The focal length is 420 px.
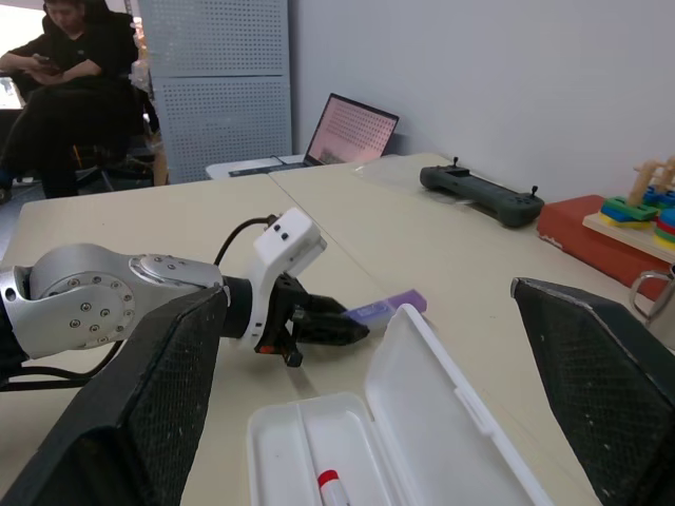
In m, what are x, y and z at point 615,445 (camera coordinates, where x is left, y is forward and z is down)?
(-0.047, 0.067, 0.032)

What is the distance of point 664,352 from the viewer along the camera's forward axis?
0.064m

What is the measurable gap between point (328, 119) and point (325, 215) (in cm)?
65.7

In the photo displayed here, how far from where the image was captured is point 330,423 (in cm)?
30.9

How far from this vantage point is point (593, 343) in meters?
0.072

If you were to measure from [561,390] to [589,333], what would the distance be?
16mm

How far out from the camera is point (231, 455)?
284mm

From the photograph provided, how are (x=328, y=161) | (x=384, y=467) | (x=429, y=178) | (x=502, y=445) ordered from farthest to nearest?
1. (x=328, y=161)
2. (x=429, y=178)
3. (x=384, y=467)
4. (x=502, y=445)

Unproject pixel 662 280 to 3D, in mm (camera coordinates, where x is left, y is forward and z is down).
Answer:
(-365, 448, 31)

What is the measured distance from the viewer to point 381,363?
303 millimetres

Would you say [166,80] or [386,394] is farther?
[166,80]

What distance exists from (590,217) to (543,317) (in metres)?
0.521

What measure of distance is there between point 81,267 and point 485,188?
60.8cm

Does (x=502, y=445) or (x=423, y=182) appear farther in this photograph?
(x=423, y=182)

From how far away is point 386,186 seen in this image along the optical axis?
2.526 feet

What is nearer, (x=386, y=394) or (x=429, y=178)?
(x=386, y=394)

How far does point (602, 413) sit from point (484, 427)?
148 mm

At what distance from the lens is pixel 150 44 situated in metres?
1.268

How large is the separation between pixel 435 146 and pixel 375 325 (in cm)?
66.2

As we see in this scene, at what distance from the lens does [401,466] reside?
0.274 m

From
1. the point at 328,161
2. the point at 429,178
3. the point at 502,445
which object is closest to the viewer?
the point at 502,445

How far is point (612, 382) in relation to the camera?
0.067m

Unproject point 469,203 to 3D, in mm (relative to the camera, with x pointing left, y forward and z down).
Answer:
(-238, 708, -84)
